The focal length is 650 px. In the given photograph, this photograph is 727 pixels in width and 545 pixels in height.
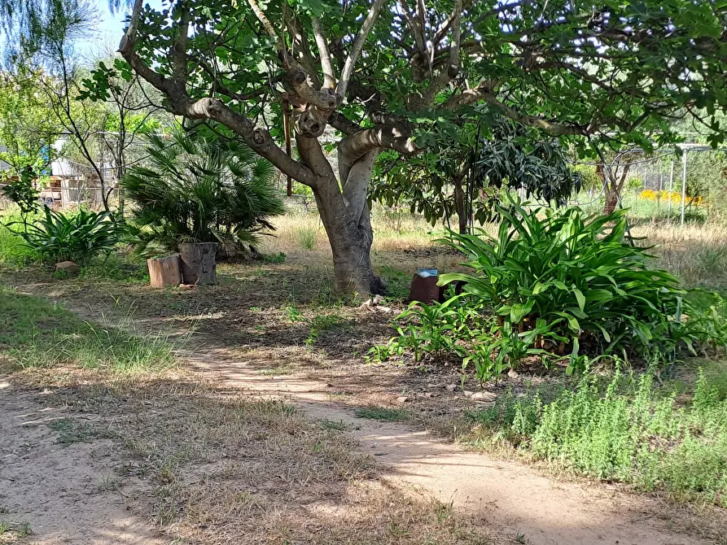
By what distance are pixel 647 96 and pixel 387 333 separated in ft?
10.4

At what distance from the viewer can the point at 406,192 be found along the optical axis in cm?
1221

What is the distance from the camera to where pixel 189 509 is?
8.75 feet

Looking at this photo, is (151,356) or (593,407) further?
(151,356)

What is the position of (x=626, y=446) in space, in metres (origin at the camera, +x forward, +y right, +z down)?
(3.25, 1.32, 0.88)

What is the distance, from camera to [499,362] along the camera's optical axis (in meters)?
4.82

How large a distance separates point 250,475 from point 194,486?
0.84 ft

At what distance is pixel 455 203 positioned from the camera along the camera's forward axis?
11.6 meters

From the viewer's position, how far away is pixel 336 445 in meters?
3.37

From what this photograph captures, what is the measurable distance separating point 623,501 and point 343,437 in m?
1.43

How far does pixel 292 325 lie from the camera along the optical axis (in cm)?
672

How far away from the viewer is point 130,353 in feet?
16.1

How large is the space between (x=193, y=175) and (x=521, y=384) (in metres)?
6.53

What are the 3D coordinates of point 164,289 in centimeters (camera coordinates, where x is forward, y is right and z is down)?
(859, -265, 22)

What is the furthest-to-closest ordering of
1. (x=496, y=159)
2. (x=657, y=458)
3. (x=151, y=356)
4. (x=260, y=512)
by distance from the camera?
(x=496, y=159), (x=151, y=356), (x=657, y=458), (x=260, y=512)

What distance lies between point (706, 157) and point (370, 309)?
12.5 m

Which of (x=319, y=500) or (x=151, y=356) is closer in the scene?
(x=319, y=500)

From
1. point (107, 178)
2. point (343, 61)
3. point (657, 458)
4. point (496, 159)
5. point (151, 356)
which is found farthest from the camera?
point (107, 178)

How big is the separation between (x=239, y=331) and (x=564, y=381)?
3286mm

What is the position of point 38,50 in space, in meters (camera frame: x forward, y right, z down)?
(10.66, -5.36, -3.66)

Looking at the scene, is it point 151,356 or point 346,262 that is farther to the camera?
point 346,262

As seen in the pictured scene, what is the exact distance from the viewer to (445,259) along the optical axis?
37.1 ft

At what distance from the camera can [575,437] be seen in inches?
130
